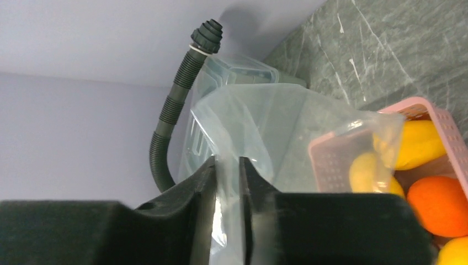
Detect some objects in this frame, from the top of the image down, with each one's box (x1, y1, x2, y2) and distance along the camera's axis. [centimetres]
1. dark green corrugated hose: [150, 19, 222, 193]; 50.8 cm
2. clear plastic container: [178, 55, 306, 181]; 50.8 cm
3. yellow fruit: [373, 120, 446, 170]; 31.9 cm
4. orange fruit: [407, 176, 468, 237]; 29.1 cm

